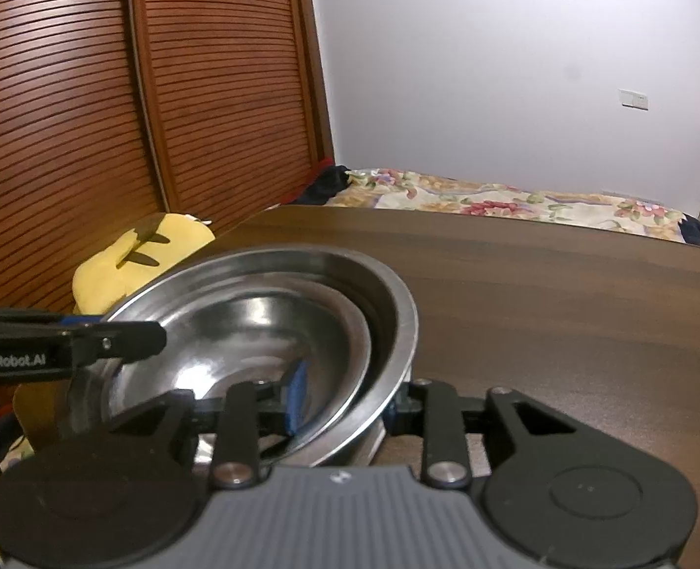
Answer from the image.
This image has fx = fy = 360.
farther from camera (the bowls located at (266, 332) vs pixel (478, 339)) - Pixel (478, 339)
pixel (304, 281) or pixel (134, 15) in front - Pixel (304, 281)
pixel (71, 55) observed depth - 0.532 meters
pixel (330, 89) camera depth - 2.231 meters
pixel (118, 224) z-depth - 0.780 meters
